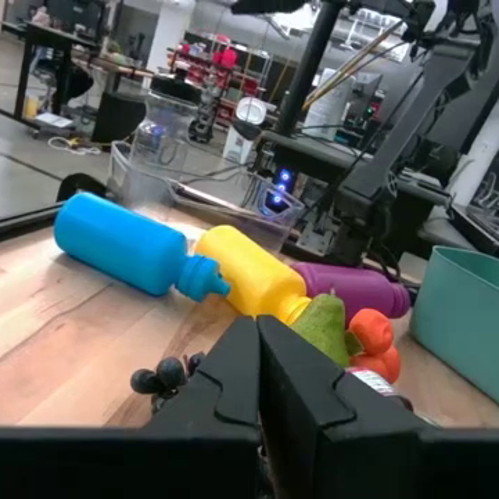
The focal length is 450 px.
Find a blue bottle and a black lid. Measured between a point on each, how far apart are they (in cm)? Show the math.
Blue bottle: at (111, 237), depth ≈ 47.0 cm
Black lid: at (167, 85), depth ≈ 59.5 cm
Difference in the image plane ≈ 21.2 cm
Depth difference = 59.5 - 47.0 = 12.5 cm
Distance = √(difference in the image plane² + depth difference²) = √(21.2² + 12.5²) = 24.6 cm
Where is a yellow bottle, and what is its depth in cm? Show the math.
Location: (269, 291)
Edge pixels: (232, 302), (267, 253)
Span in pixels = √((267 - 232)² + (302 - 253)²) = 60 px
Actual span ≈ 6.6 cm
Distance = focal length · actual span / span in pixels = 450 · 6.6 / 60 = 49.5 cm
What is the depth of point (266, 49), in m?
4.426
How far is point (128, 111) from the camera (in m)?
4.422
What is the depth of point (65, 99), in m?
4.274
